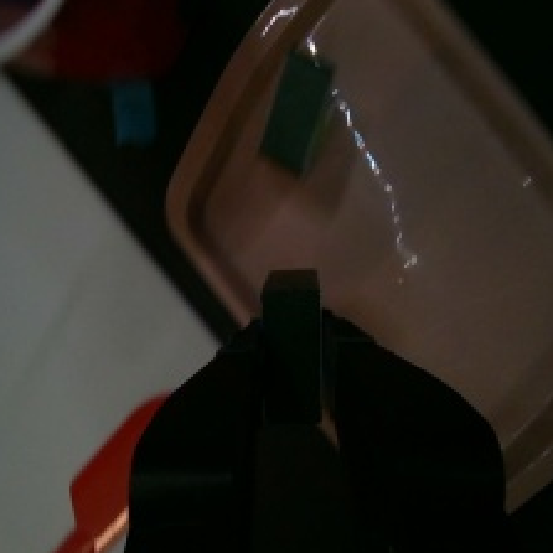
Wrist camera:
Is the spot at pixel (112, 487) nearer to the camera than the pink tray @ (432, 207), or the other way round? -> the pink tray @ (432, 207)
What is the depth value of the spot at pixel (531, 137)? -> It's roughly 0.191 metres from the lens.
What's the camera depth reading for the small dark green block @ (301, 107)? -> 0.197 metres or so.
Estimate the camera's range to the spot at pixel (256, 145). -> The depth is 0.216 metres.
What's the distance from my viewpoint to the spot at pixel (244, 117)? -> It's roughly 0.215 metres from the lens.
Please tell me the depth of the spot at pixel (306, 507) as seen from the camera. -> The camera is 0.223 metres from the spot at pixel (306, 507).
